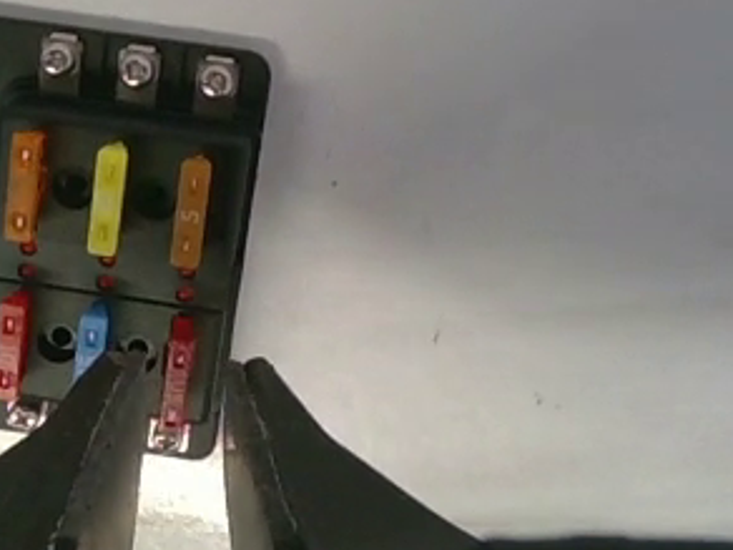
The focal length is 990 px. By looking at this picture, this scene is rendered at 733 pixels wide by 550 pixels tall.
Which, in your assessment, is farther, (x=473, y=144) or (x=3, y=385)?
(x=473, y=144)

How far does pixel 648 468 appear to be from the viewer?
21.7 cm

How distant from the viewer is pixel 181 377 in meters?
0.18

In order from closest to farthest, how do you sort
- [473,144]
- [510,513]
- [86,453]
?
[86,453], [473,144], [510,513]

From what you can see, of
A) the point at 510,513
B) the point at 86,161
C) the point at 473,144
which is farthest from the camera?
the point at 510,513

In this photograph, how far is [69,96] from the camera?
177mm

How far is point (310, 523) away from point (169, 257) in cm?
9.8

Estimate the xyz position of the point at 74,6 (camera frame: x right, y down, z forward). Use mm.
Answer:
(-56, -51, 181)

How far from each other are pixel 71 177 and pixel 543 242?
0.09 meters

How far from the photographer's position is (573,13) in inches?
7.44

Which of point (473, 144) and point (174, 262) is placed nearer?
point (174, 262)

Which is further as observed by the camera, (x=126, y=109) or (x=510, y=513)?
(x=510, y=513)

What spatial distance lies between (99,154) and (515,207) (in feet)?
0.27

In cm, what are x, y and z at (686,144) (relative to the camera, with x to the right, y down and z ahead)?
(5.9, -2.5, 19.8)

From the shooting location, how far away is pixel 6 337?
17.0 centimetres

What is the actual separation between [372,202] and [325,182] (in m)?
0.01

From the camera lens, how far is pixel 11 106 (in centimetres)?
16.8

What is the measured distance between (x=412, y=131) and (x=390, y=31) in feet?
0.06

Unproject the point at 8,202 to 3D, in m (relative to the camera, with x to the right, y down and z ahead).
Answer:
(-0.063, -0.013, 0.167)

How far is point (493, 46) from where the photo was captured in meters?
0.19

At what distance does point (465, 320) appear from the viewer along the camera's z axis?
0.20m

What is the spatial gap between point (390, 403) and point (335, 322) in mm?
21

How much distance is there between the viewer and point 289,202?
19.5 cm
